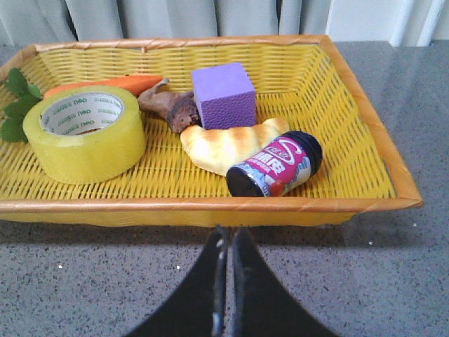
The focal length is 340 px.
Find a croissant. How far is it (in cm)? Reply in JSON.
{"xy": [214, 150], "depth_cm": 32.9}
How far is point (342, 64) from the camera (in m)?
0.375
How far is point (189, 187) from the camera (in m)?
0.336
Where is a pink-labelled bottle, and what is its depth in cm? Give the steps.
Position in the image: (290, 159)
Opposite edges: (262, 149), (289, 190)
Size in pixels = √((289 - 262)² + (190 - 149)²) = 49 px
True size ≈ 4.2 cm
Depth = focal length · true size / size in pixels = 340 · 4.2 / 49 = 29.1 cm
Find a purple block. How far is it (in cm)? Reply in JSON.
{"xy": [223, 88], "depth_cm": 36.2}
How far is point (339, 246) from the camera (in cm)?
29.3
